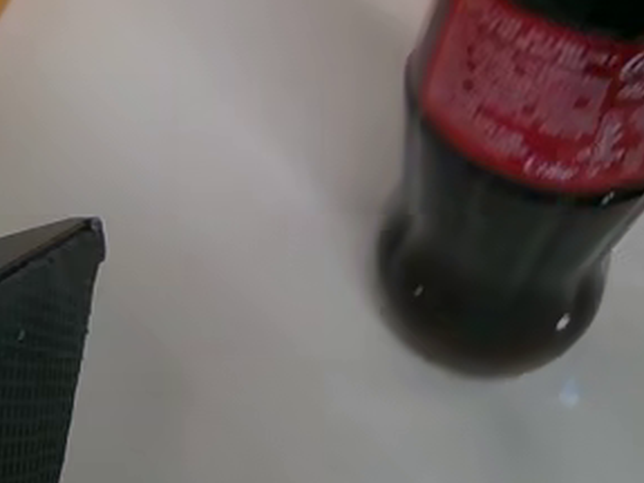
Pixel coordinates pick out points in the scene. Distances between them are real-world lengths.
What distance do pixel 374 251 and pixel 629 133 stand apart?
98 mm

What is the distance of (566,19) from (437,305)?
8.6 centimetres

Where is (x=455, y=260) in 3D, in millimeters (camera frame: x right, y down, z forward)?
(28, 4, 189)

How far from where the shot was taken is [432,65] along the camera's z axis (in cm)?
15.7

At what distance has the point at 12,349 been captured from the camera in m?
0.08

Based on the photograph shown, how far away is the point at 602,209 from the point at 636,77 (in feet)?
0.10

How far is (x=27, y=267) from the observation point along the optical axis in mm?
83

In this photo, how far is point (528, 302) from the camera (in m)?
0.20

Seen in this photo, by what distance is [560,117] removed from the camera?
0.473 ft

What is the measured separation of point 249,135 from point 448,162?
0.336 ft

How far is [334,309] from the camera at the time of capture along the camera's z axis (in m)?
0.22

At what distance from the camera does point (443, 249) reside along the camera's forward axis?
0.19 m

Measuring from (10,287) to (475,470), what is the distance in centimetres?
14.6

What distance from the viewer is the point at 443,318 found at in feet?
0.67

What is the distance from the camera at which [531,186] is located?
0.16 m

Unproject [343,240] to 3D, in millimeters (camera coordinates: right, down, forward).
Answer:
(5, -1, 236)

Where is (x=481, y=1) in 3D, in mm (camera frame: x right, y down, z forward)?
(26, -39, 140)
